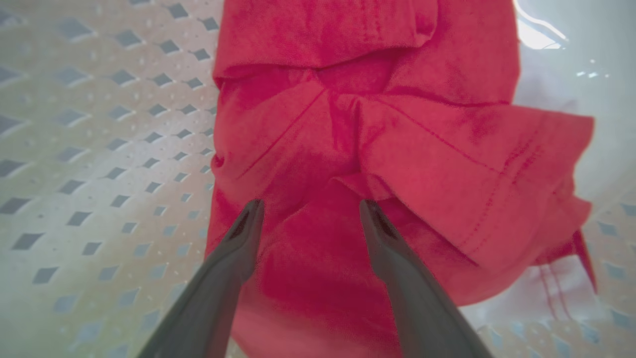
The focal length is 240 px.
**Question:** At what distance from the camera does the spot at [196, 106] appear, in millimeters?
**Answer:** 117

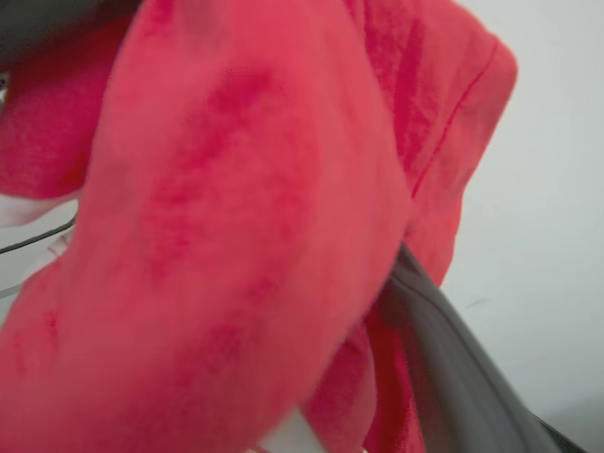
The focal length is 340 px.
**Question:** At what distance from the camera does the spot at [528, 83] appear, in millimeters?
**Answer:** 449

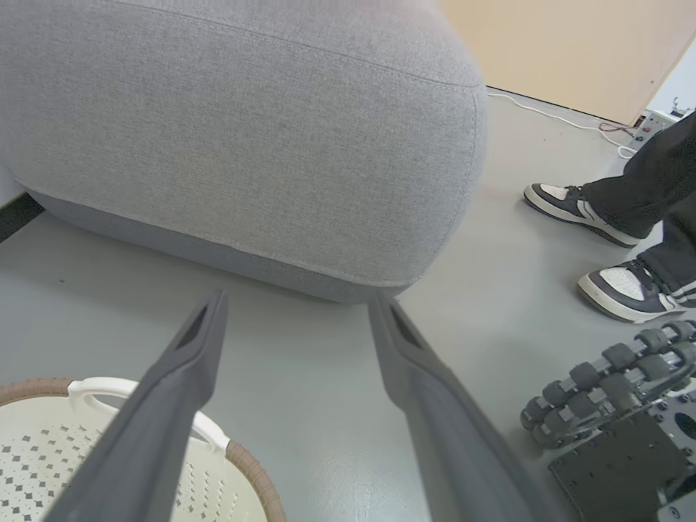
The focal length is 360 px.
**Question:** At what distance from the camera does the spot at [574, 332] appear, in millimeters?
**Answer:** 614

